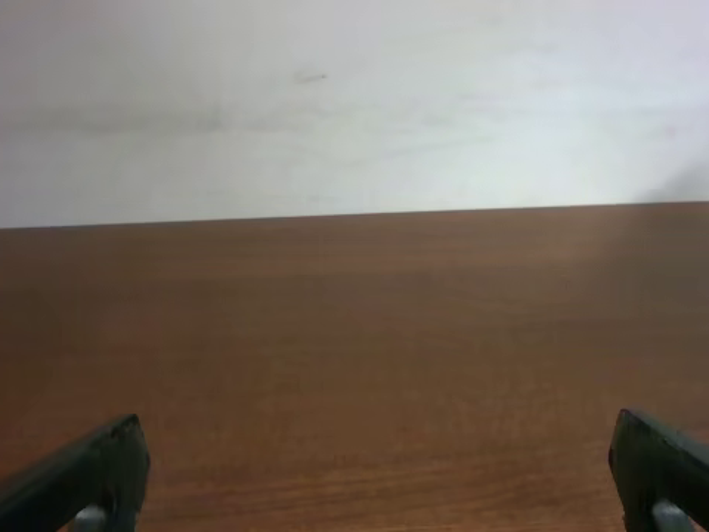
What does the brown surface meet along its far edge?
Its far edge meets a pale, whitish surface that looks like a wall.

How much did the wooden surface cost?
I can't tell its price from a photo.

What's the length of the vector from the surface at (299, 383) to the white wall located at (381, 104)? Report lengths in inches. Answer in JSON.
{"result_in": 14.0}

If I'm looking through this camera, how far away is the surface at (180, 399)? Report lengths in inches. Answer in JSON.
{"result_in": 14.1}

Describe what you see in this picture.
A plain brown surface with a wood grain fills the lower part of the view, and a pale, slightly marked surface is above it. Two dark gripper fingers reach in from the bottom left and bottom right corners, with nothing held between them.

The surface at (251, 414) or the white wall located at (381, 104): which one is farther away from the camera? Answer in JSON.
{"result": "white wall located at (381, 104)"}

